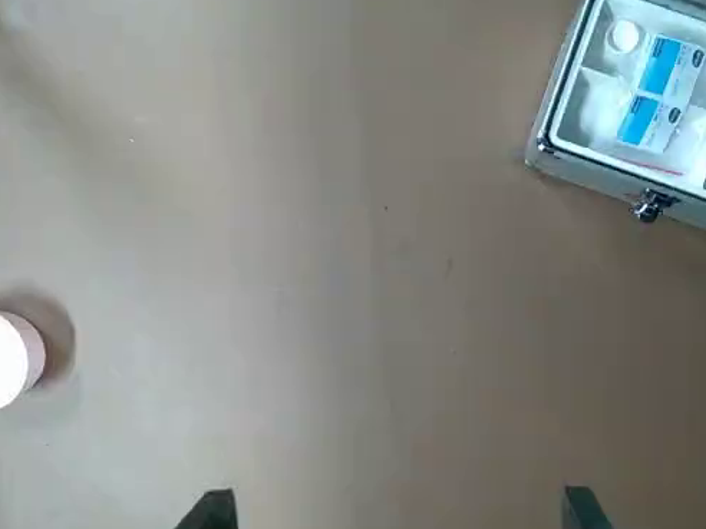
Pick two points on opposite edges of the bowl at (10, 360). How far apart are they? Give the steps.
True span ≈ 10.4 cm
Edges: (10, 313), (10, 403)
Span in the image = 403 - 313 = 90 px
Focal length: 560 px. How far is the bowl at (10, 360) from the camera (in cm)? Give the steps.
Depth = focal length * true span / span in the image = 560 * 10.4 / 90 = 64.7 cm
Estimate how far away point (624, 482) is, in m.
0.636
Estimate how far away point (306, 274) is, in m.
0.631
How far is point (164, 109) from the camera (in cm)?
62.1
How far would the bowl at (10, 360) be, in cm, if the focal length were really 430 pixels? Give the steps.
Depth = focal length * true span / span in the image = 430 * 10.4 / 90 = 49.7 cm
